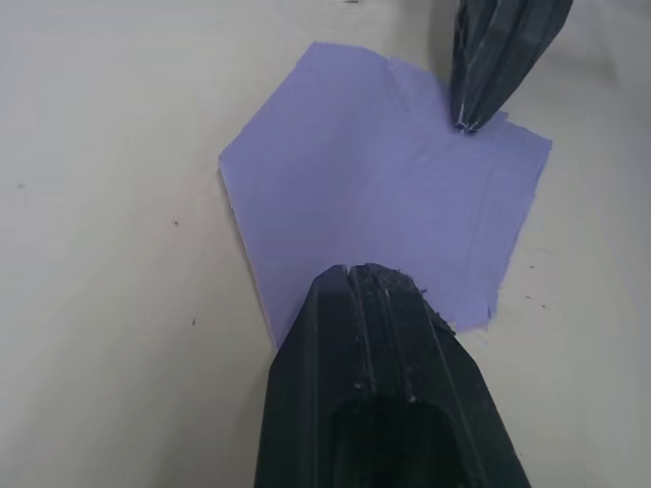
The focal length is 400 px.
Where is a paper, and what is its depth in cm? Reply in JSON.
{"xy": [351, 170], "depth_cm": 11.2}
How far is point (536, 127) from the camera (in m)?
0.14
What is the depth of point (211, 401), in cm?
8.1
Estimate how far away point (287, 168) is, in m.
0.11
